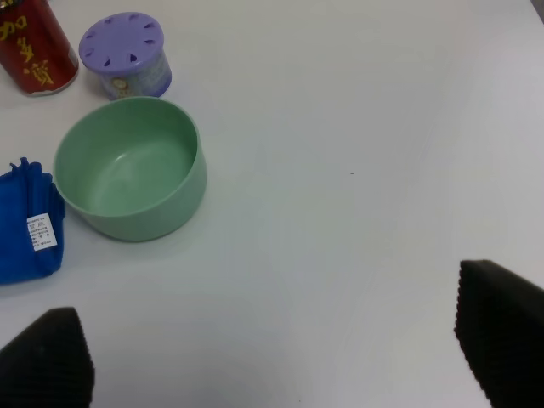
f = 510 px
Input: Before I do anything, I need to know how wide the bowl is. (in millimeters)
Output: Just about 116mm.
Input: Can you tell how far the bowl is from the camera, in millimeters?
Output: 469mm or so.
